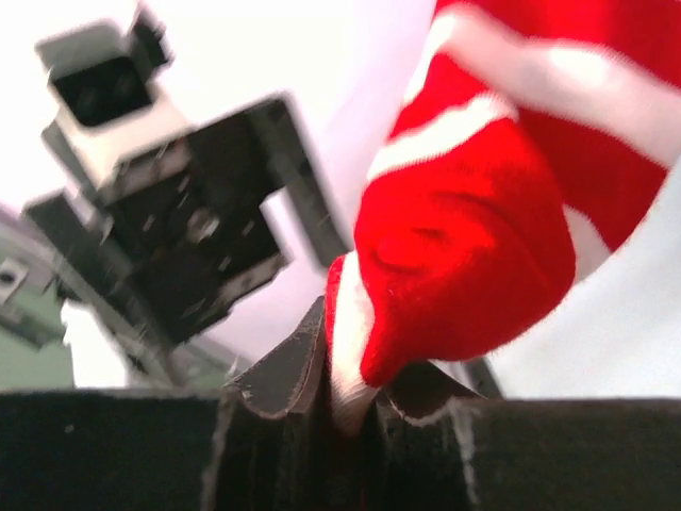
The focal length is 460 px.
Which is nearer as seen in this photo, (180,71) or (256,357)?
(180,71)

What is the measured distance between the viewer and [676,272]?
1.587 feet

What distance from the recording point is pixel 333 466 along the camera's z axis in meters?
0.084

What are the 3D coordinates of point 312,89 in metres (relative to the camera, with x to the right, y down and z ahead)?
(-0.037, -0.220, 0.610)

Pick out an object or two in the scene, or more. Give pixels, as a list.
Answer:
- striped sock (468, 234)

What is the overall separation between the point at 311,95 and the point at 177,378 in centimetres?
49.0

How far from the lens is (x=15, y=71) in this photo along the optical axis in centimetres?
58.2

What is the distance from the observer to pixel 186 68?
590 mm

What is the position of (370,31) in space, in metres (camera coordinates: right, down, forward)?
(0.039, -0.284, 0.579)

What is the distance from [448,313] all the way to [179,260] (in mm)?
194

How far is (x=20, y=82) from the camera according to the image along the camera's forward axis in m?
0.589

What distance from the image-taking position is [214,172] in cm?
24.4

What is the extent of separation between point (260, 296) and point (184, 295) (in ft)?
1.648

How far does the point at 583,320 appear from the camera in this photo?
0.541m

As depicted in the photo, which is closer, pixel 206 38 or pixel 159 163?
pixel 159 163

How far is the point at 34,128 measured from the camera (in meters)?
0.613

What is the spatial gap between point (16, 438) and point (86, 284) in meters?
0.198

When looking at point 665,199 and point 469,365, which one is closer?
point 665,199
